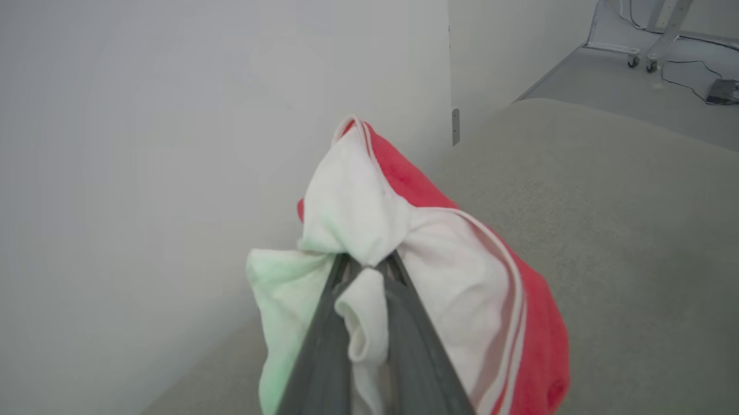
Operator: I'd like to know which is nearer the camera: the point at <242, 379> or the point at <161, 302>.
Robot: The point at <242, 379>.
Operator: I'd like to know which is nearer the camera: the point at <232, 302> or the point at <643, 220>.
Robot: The point at <643, 220>.
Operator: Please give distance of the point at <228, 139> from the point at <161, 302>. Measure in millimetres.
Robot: Roughly 303 millimeters.
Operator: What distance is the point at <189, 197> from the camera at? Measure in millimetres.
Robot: Roughly 409 millimeters.
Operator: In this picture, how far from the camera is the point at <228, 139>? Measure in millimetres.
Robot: Roughly 399 millimeters.
